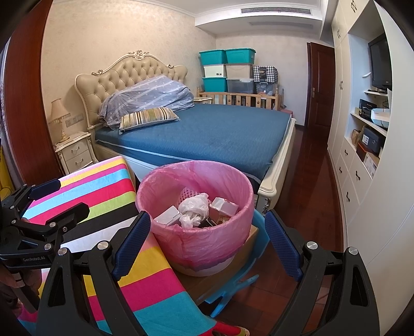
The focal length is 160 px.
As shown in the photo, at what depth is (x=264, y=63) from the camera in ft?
9.882

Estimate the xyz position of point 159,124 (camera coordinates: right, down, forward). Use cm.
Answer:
(-44.7, -42.9, 137.5)

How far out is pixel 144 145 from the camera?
1074 millimetres

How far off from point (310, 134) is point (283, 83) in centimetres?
134.0

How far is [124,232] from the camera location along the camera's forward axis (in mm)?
85

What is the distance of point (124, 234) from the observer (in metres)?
0.083

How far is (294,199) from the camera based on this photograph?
134.4 centimetres

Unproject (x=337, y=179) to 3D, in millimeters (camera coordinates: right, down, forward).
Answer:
(1439, 99, 1338)

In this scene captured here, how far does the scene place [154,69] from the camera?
82.41 inches

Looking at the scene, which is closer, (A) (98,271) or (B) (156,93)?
(A) (98,271)

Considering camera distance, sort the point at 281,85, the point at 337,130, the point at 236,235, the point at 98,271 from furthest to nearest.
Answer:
the point at 281,85 > the point at 337,130 > the point at 236,235 > the point at 98,271

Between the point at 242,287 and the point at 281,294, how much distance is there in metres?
0.332

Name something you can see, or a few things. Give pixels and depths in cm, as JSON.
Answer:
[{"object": "pink bag liner", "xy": [196, 243], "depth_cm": 21.9}, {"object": "blue plastic stool", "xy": [240, 274], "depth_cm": 54.0}, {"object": "bright striped cloth", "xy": [108, 196], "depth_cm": 33.1}, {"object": "nightstand", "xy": [75, 153], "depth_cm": 126.0}, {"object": "blue cover", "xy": [207, 134], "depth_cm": 103.7}]

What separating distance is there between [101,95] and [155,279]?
2176 millimetres

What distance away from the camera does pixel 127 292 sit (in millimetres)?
150

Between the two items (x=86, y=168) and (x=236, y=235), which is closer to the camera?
(x=236, y=235)

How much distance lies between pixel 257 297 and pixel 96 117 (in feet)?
7.710

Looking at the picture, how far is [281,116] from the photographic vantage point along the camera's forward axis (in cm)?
163.5
